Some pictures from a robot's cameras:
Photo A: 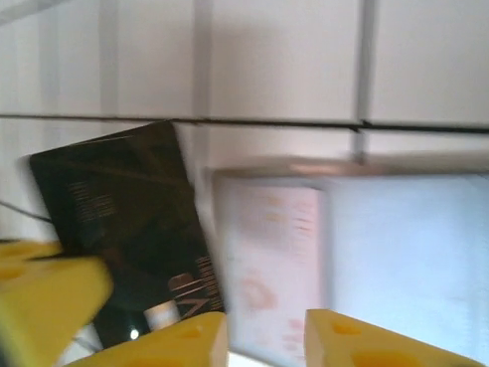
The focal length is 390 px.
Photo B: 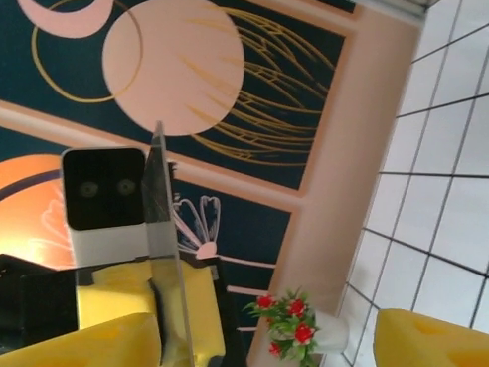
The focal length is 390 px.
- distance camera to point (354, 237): 27.9 inches
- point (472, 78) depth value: 19.2 inches
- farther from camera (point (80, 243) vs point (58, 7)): Point (58, 7)
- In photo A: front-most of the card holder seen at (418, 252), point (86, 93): The card holder seen at (418, 252)
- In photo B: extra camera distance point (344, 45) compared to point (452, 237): 11.9 inches
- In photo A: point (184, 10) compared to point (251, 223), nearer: Point (251, 223)
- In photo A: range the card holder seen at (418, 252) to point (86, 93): 10.9 inches
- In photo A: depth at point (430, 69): 5.8 inches
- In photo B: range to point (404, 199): 22.3 inches
